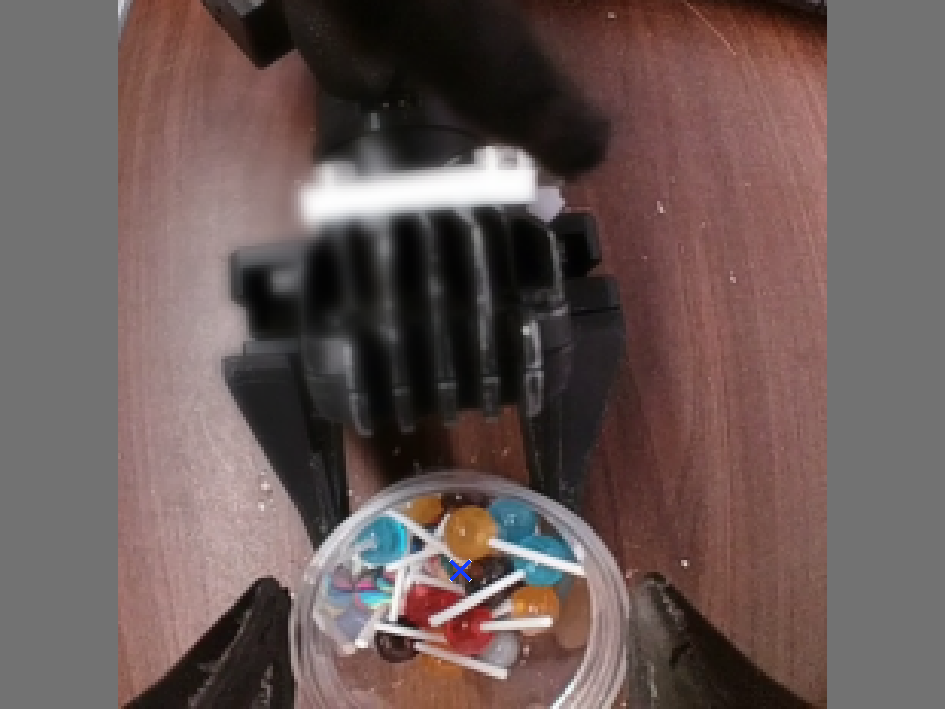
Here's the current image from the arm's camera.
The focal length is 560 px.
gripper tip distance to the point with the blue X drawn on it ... 4.8 centimeters.
